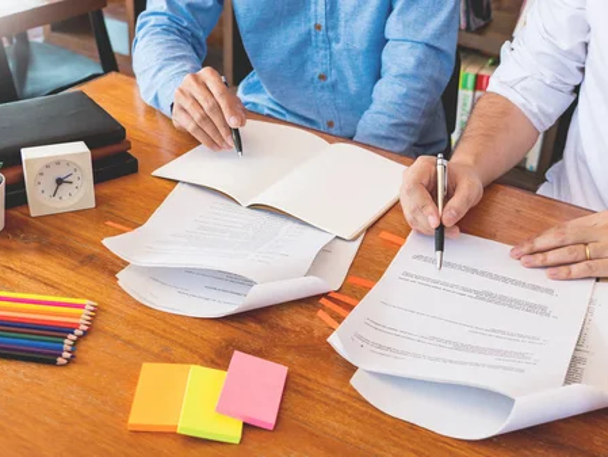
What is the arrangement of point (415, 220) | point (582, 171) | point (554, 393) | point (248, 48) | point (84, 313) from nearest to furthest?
point (554, 393) < point (84, 313) < point (415, 220) < point (582, 171) < point (248, 48)

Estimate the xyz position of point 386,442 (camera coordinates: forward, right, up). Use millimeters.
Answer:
(744, 81, -210)

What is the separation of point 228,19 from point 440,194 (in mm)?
2026

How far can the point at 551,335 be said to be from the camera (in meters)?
0.87

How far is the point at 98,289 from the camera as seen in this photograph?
948 mm

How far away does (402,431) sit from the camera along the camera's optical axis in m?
0.76

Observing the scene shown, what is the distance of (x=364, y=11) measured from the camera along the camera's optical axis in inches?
60.7

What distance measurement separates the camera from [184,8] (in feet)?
5.26

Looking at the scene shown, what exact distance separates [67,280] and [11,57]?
1.75m

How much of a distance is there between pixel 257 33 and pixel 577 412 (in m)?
1.12

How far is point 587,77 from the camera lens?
4.48ft

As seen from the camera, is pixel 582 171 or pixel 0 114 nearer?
pixel 0 114

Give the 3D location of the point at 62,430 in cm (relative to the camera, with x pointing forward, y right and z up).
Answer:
(75, -23, -20)

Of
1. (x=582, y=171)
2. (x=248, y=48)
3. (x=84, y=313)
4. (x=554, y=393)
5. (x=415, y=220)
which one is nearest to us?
(x=554, y=393)

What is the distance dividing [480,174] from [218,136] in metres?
0.43

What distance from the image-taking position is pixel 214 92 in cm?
129

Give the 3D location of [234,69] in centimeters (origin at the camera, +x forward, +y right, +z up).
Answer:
(276, -25, 57)

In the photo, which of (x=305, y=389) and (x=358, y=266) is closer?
(x=305, y=389)

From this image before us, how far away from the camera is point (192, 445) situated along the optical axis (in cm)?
74

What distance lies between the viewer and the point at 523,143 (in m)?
1.36

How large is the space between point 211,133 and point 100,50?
4.05ft

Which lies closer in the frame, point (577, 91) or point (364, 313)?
point (364, 313)

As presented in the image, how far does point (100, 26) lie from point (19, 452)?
5.95 feet
